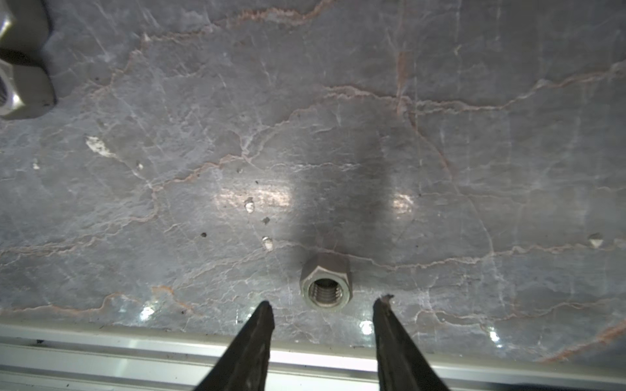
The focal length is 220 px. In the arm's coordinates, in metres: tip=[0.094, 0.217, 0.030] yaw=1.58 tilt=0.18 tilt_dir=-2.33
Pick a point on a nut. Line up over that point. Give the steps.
Nut: at (324, 279)
Where the gripper would land: (322, 284)
Error right in the picture: about 0.001 m
Error up in the picture: about 0.001 m
Picture right, in the arm's axes = (cos(yaw), sin(yaw)) = (cos(1.58), sin(1.58)) = (-0.009, 1.000)
Picture up, in the arm's axes = (-sin(yaw), cos(yaw)) = (-1.000, -0.009)
Move = error right * picture right + error up * picture up = 0.001 * (-0.009, 1.000) + 0.001 * (-1.000, -0.009) = (-0.001, 0.001) m
Target = tip + move = (0.094, 0.217) + (-0.001, 0.001) = (0.093, 0.218) m
Distance to move = sqrt((-0.001)^2 + 0.001^2) = 0.001 m
Lined up before the move (within 0.02 m)? 0.001 < 0.02, so yes
